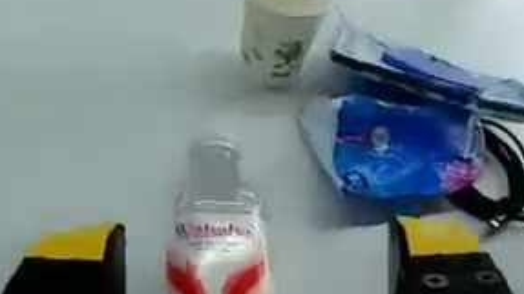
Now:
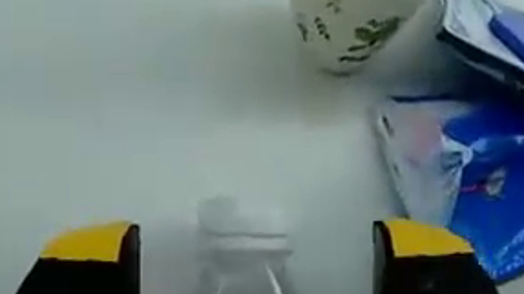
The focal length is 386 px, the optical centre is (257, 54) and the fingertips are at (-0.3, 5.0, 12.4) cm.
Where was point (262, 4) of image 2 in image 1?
[218, 49]
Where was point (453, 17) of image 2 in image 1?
[343, 46]
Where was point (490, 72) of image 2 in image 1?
[370, 76]
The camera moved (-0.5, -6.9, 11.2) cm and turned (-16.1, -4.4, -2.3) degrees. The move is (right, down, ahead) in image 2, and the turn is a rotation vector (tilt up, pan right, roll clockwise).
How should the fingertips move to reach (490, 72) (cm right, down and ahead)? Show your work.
Same point in image 1: (370, 76)
Lens distortion: large, but it has little effect on this depth
With the camera's turn undone = (370, 76) rotated by (16.1, 4.4, 2.3) degrees = (407, -29)
Parallax in y = -29 - 72 = -101 px
Pixels from centre = -29 - 54 = -83 px
Depth = (focal length · move down - pixels from centre · move ahead) / parallax = (386 · (-6.9) - (-83) · 11.2) / (-101) = (-2663.4 - (-929.6)) / (-101) = -1733.8 / (-101) = 17.2 cm
Right of the camera ≈ 12.0 cm
Down from the camera ≈ 0.9 cm
From the fingertips = (right, down, depth) - fingertips = (12.0, 0.9, 17.2) - (-0.3, 5.0, 12.4) = (12.3, -4.1, 4.8) cm
If I closed now, would that point be between the fingertips? no
